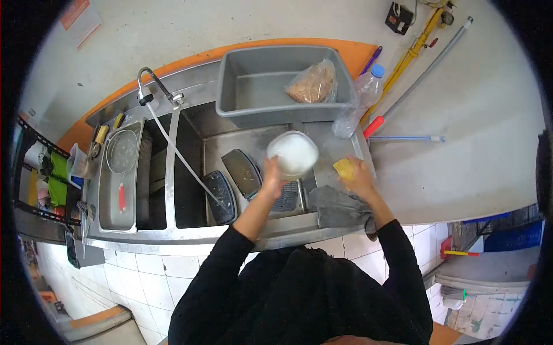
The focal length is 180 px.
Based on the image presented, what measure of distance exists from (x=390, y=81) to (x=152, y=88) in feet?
3.654

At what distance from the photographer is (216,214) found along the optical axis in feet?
2.516

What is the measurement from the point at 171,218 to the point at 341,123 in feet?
2.211

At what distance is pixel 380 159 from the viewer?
1.040 meters

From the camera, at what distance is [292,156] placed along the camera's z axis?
0.516 m

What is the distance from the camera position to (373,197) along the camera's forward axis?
0.422 meters

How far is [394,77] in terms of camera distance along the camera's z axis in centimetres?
60.9

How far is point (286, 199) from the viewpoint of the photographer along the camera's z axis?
0.855 m

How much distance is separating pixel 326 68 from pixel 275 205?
663mm

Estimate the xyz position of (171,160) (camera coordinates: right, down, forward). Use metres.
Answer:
(-0.411, -0.051, 0.579)

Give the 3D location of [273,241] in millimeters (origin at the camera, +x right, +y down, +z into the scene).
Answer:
(-20, 206, 503)

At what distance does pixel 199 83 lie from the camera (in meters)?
0.671

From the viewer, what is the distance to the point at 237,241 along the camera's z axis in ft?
1.314

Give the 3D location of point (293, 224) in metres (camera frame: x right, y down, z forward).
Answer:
(0.040, 0.156, 0.525)

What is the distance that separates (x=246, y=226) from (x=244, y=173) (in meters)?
0.494

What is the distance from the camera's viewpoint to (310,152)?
1.688 ft

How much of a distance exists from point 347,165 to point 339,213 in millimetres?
159
